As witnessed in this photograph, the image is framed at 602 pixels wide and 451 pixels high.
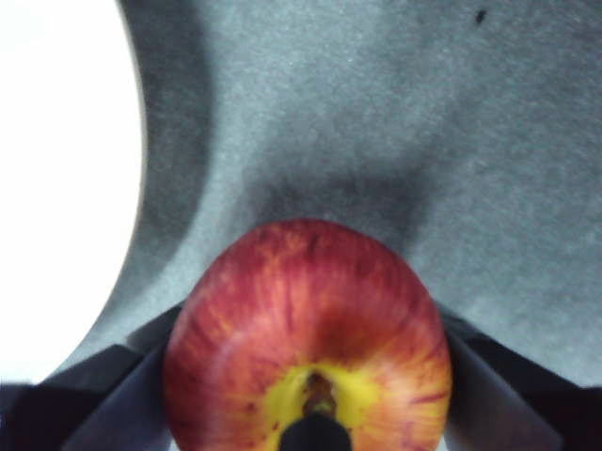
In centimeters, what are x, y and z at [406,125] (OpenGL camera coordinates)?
(3.2, 3.2, -13.8)

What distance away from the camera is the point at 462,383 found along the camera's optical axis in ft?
0.358

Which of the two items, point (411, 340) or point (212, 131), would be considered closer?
point (411, 340)

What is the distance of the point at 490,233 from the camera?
0.473 ft

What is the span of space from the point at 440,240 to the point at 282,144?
63 millimetres

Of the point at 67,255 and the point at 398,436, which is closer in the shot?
the point at 398,436

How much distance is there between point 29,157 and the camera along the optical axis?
0.457 feet

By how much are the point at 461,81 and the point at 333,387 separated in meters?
0.101

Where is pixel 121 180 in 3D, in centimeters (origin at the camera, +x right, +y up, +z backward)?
(-5.4, 1.3, -12.4)

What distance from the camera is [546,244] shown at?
0.144 m

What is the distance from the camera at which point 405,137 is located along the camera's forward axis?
0.455 feet

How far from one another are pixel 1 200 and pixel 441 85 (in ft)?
0.493

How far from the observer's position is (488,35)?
131 millimetres

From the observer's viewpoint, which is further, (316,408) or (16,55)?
(16,55)

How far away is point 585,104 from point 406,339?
0.333ft

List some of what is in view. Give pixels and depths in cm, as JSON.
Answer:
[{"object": "apple", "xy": [306, 329], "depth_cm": 8.4}]

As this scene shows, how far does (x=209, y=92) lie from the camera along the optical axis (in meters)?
0.139

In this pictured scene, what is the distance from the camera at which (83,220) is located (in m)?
0.135
